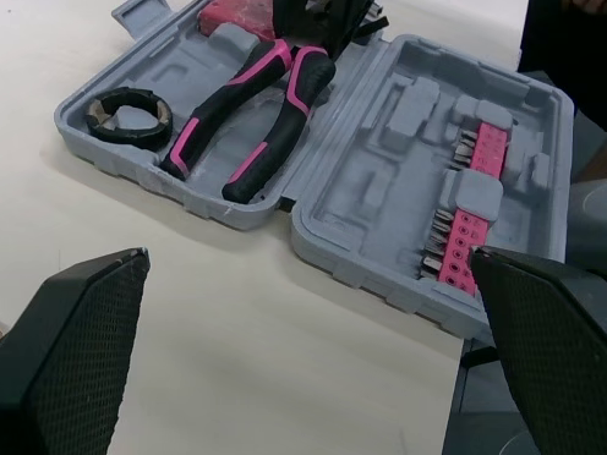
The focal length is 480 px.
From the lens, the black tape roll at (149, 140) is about 24.0 centimeters away.
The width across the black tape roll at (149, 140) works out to 4.5 centimeters.
